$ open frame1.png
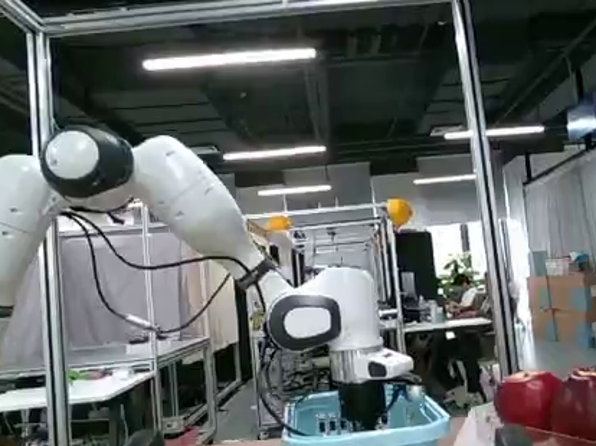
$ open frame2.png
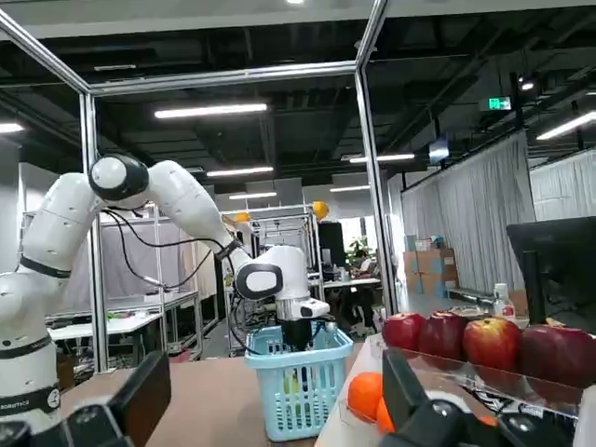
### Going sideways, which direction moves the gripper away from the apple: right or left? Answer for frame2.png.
left

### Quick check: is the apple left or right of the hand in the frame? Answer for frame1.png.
right

